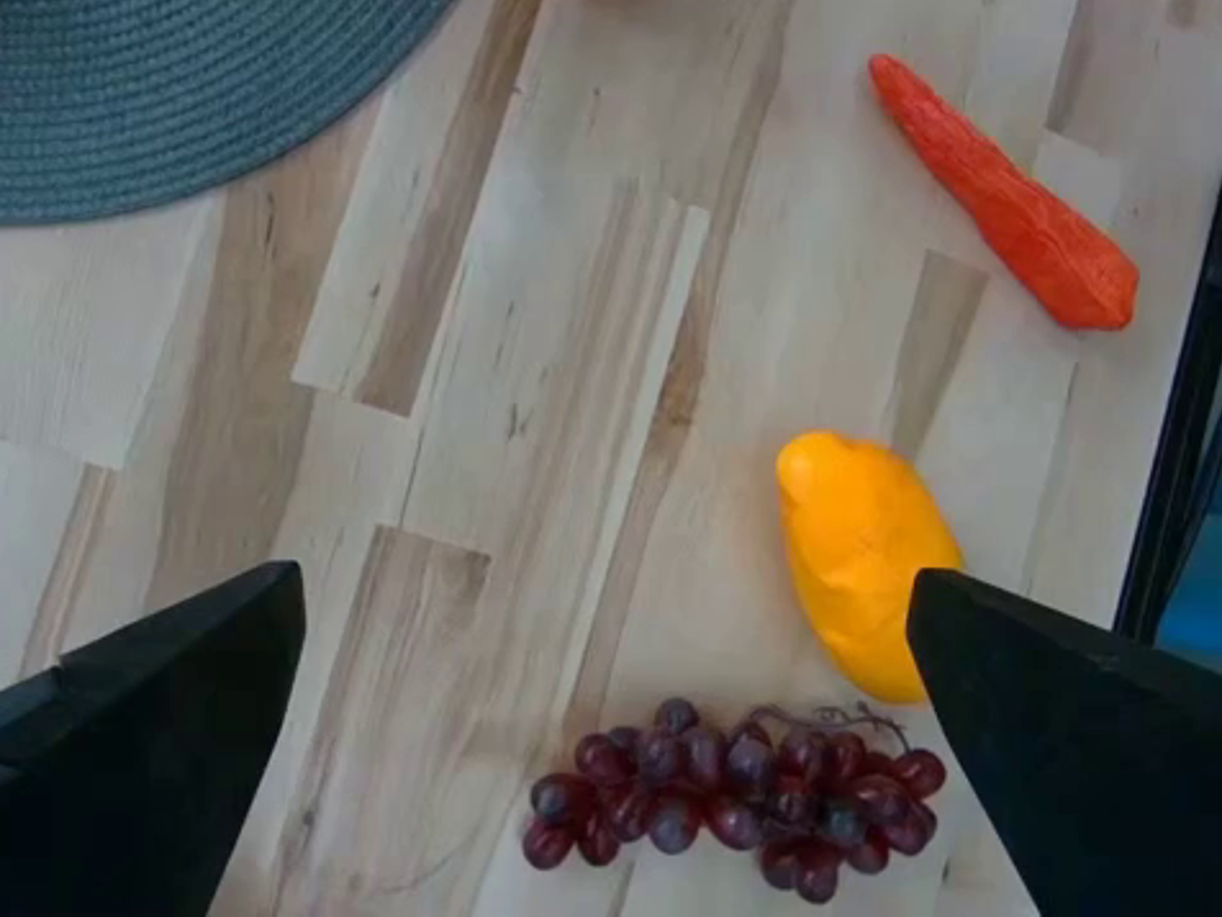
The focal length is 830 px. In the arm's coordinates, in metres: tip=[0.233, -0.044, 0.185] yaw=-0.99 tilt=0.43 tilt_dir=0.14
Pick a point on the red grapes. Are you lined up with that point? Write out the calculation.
Red grapes: at (722, 802)
Where the gripper would land: (476, 535)
Offset right in the image ≈ 0.078 m
Offset up in the image ≈ -0.088 m
Image right, in the arm's axes = (cos(yaw), sin(yaw)) = (cos(-0.99), sin(-0.99)) = (0.549, -0.836)
Image up, in the arm's axes = (-sin(yaw), cos(yaw)) = (0.836, 0.549)
Move = offset right * image right + offset up * image up = 0.078 * (0.549, -0.836) + (-0.088) * (0.836, 0.549) = (-0.031, -0.114) m
Target = tip + move = (0.233, -0.044) + (-0.031, -0.114) = (0.202, -0.158) m
Distance to move = sqrt((-0.031)^2 + (-0.114)^2) = 0.118 m
Lined up (within 0.02 m)? 0.118 >= 0.02, so no
